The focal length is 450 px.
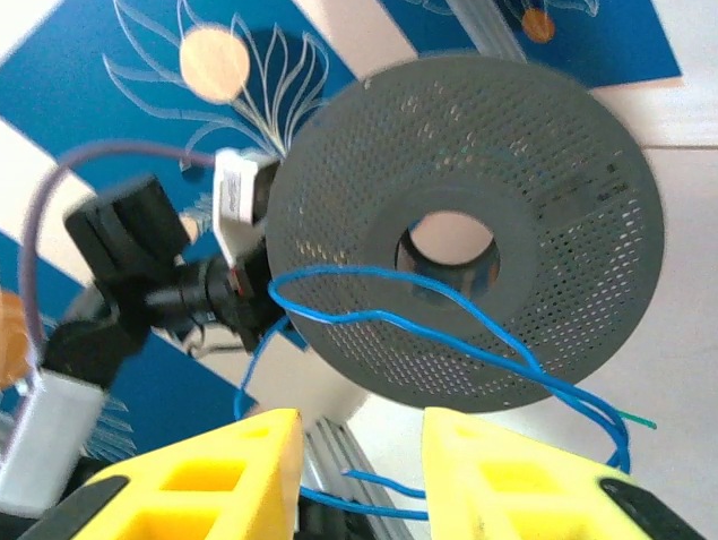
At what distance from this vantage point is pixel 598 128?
0.186m

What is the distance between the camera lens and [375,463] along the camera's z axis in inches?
27.87

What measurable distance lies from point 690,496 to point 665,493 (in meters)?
0.019

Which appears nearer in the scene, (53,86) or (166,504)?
(166,504)

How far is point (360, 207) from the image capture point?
226 millimetres

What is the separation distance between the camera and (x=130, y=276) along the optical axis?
0.337 meters

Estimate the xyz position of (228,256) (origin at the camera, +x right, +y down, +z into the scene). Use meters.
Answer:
(-0.090, -0.009, 0.306)

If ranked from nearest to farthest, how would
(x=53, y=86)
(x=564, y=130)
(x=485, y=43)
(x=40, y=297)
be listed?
(x=564, y=130)
(x=53, y=86)
(x=40, y=297)
(x=485, y=43)

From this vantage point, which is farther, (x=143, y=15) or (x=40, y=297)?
(x=40, y=297)

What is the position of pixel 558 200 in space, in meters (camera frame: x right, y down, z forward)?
(0.091, -0.031, 0.202)

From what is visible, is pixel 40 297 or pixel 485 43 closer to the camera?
pixel 40 297

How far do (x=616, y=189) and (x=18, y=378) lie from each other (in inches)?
22.88

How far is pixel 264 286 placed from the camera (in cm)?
29.7

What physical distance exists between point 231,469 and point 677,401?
21.82 inches

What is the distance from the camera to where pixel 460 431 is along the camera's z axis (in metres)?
0.080

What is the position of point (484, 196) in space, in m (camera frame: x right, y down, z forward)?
(0.059, -0.034, 0.209)

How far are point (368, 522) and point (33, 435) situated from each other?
44.5 centimetres

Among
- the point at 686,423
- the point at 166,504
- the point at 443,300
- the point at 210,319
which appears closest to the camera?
the point at 166,504

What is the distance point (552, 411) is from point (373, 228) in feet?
1.499

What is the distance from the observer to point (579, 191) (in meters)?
0.199

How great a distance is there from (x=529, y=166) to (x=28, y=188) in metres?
0.688

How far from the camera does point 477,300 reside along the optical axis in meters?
0.235

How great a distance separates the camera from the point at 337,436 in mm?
815
